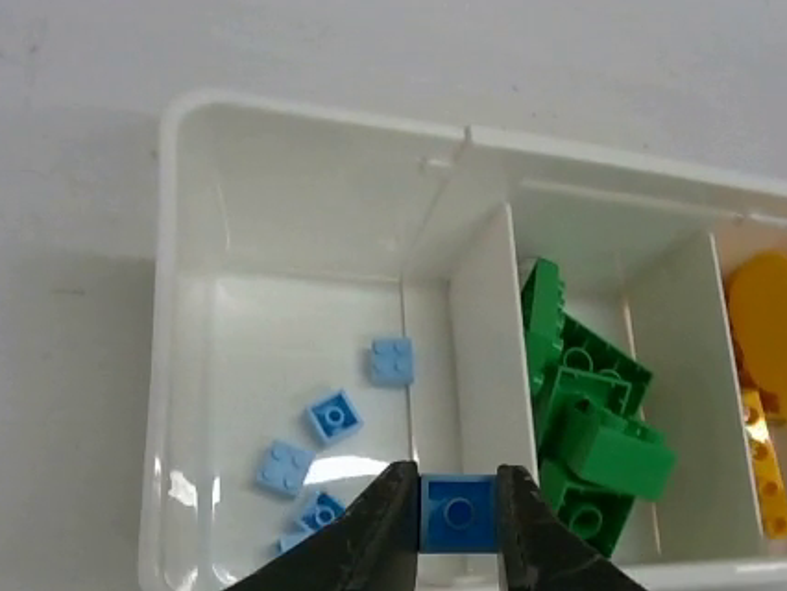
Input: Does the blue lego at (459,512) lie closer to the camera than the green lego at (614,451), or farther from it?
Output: closer
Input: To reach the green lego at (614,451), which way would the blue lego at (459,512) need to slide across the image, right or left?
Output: right
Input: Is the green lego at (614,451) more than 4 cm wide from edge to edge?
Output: No.
